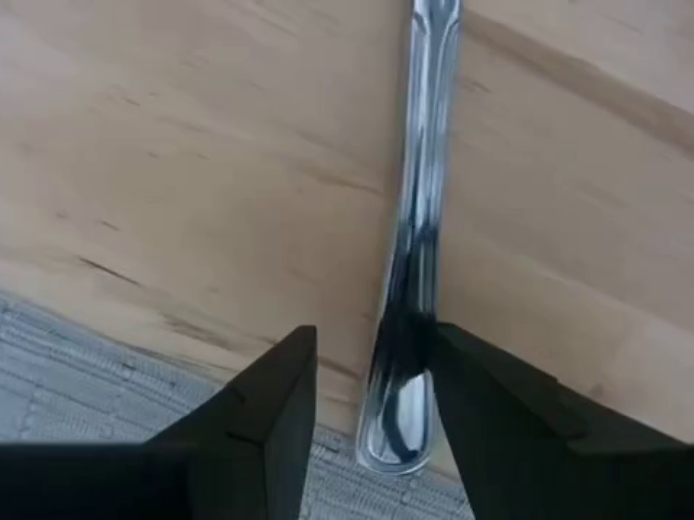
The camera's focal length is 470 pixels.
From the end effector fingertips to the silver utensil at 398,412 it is 1.8 centimetres.
